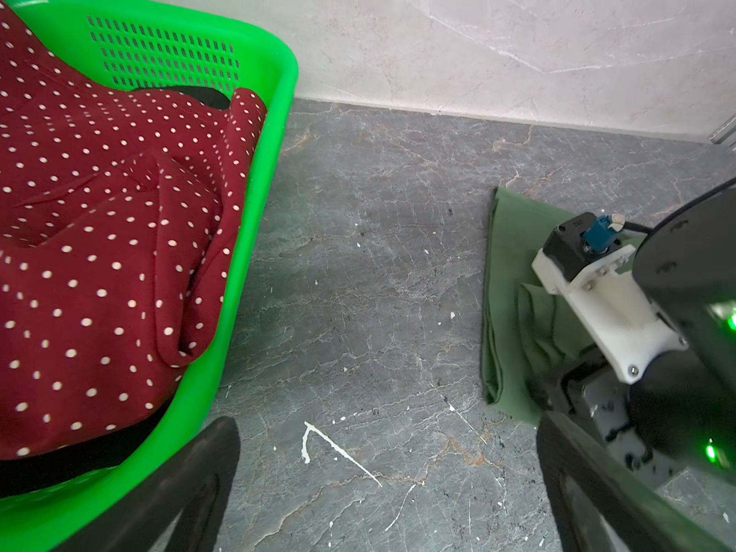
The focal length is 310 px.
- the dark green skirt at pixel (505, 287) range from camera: 12.3 inches
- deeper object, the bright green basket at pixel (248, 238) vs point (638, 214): point (638, 214)
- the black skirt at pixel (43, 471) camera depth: 6.6 inches
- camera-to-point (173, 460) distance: 3.0 inches
